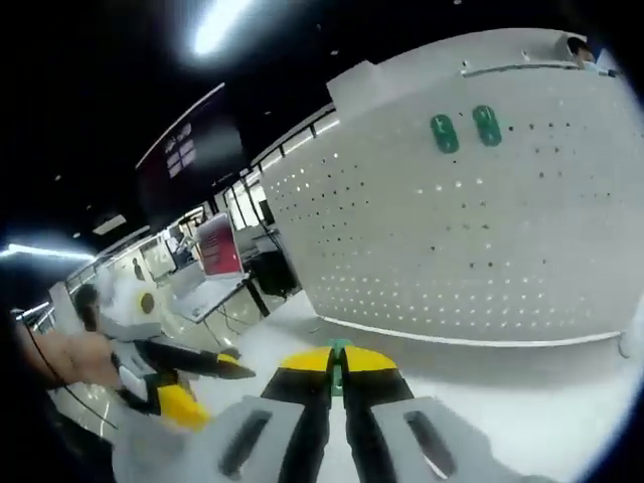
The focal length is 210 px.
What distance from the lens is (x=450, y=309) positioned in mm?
276

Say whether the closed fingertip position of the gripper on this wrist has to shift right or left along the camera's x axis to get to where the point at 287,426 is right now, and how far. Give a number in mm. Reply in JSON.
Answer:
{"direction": "left", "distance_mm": 25}

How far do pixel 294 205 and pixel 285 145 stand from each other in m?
4.582

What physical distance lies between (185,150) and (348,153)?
64.3 centimetres

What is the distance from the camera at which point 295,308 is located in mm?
617

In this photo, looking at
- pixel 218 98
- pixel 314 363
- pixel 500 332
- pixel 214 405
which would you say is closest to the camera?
pixel 314 363

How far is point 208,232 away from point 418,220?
2.671 ft

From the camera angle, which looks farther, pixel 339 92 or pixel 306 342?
pixel 339 92

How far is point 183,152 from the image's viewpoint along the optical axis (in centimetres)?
55.3

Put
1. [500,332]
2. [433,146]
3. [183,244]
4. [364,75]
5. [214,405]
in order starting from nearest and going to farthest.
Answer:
1. [433,146]
2. [500,332]
3. [214,405]
4. [364,75]
5. [183,244]

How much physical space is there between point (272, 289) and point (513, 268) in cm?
274.8

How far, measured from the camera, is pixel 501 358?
0.213 metres

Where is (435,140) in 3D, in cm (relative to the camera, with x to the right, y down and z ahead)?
(11.1, -11.9, 19.7)

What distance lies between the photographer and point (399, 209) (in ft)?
0.870

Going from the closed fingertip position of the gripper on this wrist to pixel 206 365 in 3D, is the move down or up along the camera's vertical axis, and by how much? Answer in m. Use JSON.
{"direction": "down", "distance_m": 0.083}

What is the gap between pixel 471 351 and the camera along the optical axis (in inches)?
10.18

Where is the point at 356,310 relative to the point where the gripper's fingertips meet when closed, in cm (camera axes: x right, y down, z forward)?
(3.1, 7.2, 28.5)

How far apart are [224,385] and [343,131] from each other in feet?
1.784

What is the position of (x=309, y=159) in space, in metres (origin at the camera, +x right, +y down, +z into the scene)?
(-0.042, -0.141, 0.320)

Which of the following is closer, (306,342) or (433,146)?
(433,146)

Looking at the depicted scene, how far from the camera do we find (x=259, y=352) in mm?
452

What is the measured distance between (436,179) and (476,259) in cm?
11.0

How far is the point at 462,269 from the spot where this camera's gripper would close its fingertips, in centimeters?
19.3

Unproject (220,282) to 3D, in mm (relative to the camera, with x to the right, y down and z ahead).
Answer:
(-450, 138, 742)

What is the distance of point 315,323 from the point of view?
0.508 meters

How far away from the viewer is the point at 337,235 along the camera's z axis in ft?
1.168
